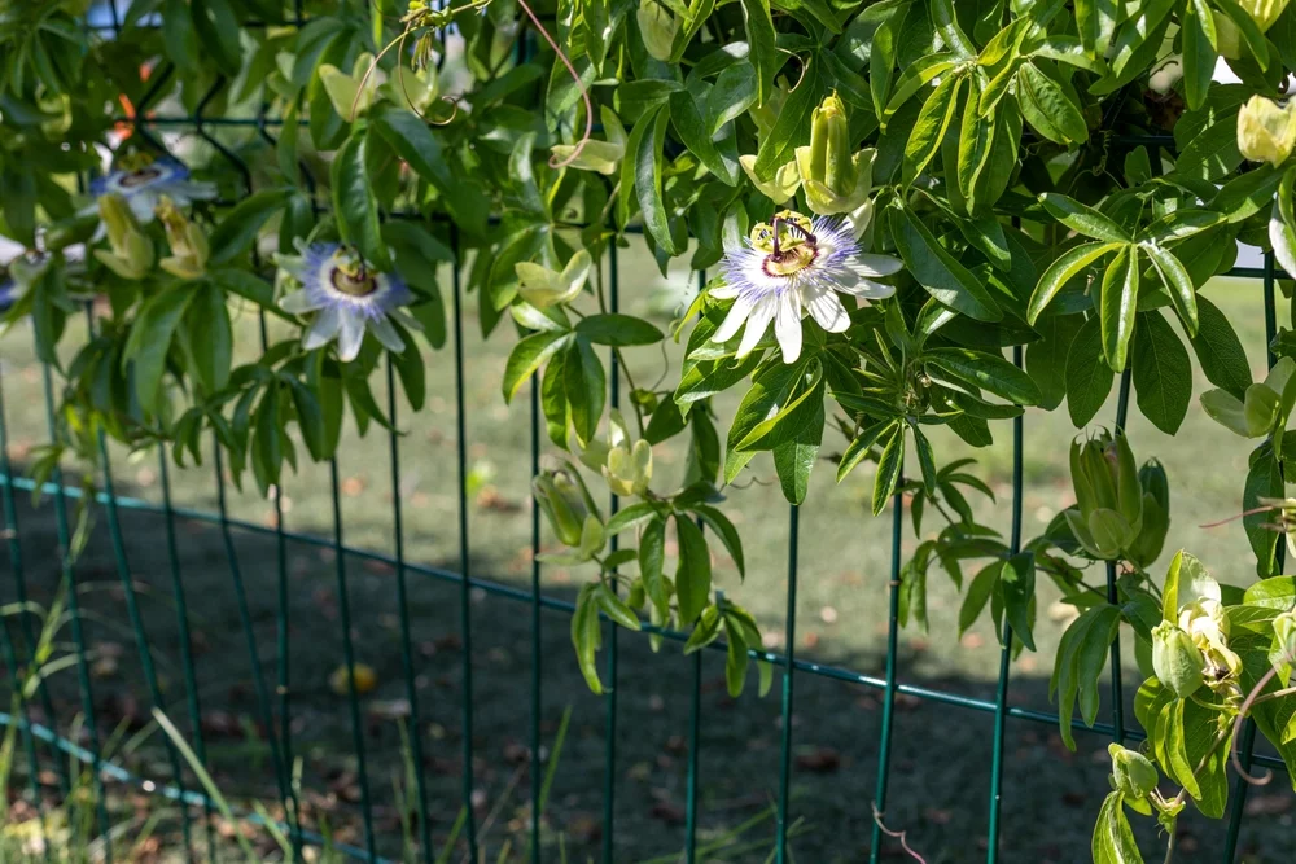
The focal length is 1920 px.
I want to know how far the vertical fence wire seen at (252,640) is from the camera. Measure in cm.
113.8 cm.

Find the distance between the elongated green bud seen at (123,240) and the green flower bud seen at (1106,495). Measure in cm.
Around 51.6 cm.

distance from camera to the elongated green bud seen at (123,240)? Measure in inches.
Looks like 38.8 in.

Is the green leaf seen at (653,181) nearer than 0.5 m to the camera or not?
No.

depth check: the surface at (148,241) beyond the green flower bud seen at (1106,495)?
Yes.

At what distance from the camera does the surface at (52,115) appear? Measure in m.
1.016 m or so.

